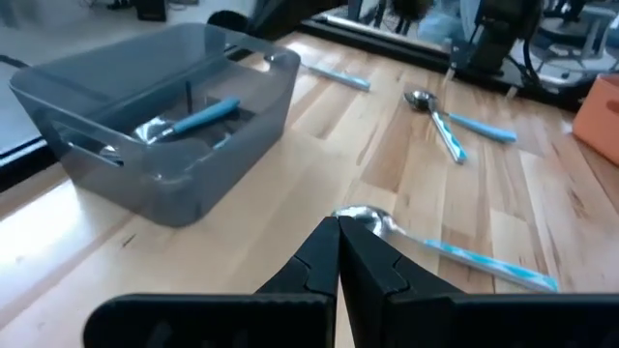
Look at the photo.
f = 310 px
Depth reading at the surface at (x=279, y=226)? I need it in cm. No need to be exact. Leave out the unit.
Answer:
25
Which one's further back, the surface at (x=79, y=134) or the surface at (x=211, y=144)?
Answer:
surface at (x=211, y=144)
I need to know: is the surface at (x=503, y=54) nearer the camera than the surface at (x=193, y=25) is? Yes or no?
Answer:
No
How much further away from here is the surface at (x=545, y=190) than the surface at (x=115, y=278)? I need it in cm. No need to be exact. Leave out the unit.
Answer:
15
